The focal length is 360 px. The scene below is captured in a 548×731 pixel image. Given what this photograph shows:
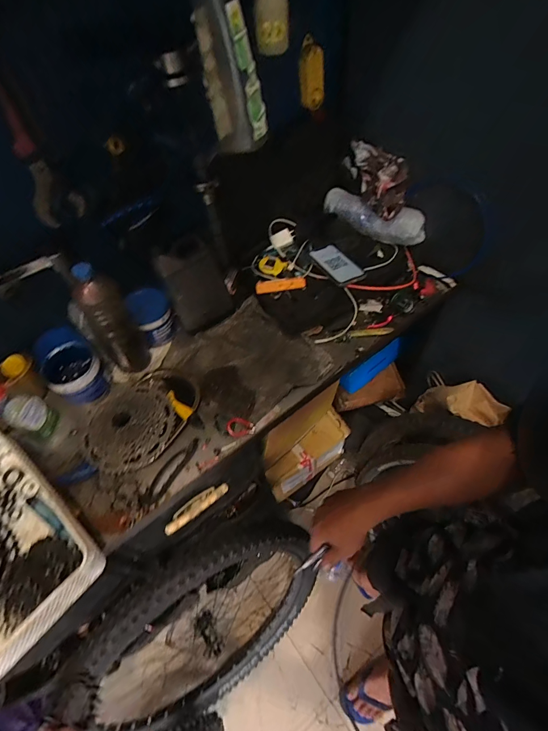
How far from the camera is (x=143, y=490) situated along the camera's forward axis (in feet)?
2.064

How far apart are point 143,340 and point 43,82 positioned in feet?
1.428

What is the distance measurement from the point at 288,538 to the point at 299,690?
62.1 centimetres

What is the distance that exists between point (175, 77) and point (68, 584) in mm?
781

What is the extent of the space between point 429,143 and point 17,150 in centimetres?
77.3

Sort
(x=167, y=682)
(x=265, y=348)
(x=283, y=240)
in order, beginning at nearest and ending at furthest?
(x=265, y=348), (x=283, y=240), (x=167, y=682)

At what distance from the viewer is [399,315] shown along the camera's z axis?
80.7cm

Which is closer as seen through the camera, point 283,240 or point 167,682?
point 283,240

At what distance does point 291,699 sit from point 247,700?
13.4 centimetres

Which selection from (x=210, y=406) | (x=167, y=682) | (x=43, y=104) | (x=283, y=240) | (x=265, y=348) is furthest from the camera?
(x=167, y=682)

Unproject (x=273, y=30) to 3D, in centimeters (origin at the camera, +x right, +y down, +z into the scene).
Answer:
(0.0, -39.9, 42.9)

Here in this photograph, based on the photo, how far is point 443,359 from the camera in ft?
3.404

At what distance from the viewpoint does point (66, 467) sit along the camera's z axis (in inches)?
26.84

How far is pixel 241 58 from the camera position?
39.7cm

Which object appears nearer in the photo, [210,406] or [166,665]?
[210,406]

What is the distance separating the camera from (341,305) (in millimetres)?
830

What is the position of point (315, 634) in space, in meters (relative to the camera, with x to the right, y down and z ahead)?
(0.135, 0.870, 1.163)

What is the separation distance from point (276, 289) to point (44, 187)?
1.498 feet

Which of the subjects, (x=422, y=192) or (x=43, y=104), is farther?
(x=422, y=192)

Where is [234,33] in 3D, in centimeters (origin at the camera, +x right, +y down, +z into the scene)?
(-4.2, -35.1, 38.0)

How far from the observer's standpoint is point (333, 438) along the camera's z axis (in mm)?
1109

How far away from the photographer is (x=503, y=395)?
1.012m

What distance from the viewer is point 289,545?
2.964ft
